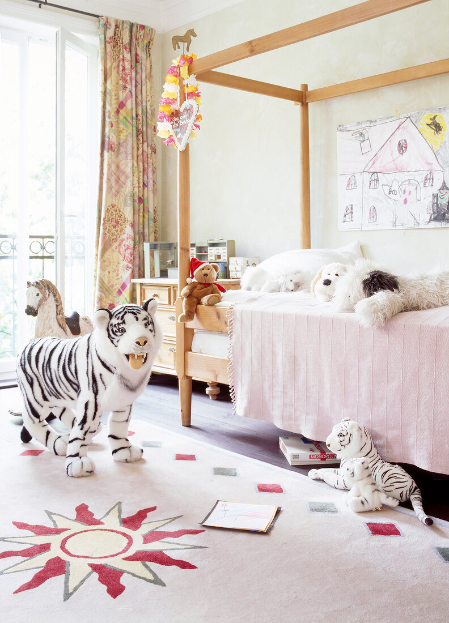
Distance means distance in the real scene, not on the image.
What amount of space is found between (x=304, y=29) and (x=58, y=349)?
1.62 metres

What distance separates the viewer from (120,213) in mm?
4273

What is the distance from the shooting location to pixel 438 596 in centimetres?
138

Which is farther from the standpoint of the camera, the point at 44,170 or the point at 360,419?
the point at 44,170

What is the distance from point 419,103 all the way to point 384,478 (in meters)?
2.05

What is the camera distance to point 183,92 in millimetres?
2725

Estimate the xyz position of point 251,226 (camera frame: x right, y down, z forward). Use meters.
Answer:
(0.19, -0.59, 3.95)

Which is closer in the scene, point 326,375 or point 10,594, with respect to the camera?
point 10,594

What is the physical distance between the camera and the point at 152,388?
3748 millimetres

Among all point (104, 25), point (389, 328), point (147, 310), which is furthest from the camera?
point (104, 25)

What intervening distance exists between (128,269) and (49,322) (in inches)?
60.0

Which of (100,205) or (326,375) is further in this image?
(100,205)

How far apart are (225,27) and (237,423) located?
2853mm

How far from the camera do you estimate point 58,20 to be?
3.98 m

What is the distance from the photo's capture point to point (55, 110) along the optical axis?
416 centimetres

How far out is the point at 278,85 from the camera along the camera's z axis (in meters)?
3.38

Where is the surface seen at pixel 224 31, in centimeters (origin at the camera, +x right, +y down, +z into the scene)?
(0, -201, 405)

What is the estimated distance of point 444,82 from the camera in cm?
288

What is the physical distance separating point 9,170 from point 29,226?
410mm

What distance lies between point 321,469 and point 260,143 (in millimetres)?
2486

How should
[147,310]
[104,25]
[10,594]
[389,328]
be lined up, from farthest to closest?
[104,25] → [147,310] → [389,328] → [10,594]

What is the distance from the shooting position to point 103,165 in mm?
4184

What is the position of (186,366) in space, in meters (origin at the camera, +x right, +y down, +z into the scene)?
(-0.19, 0.28, 2.82)
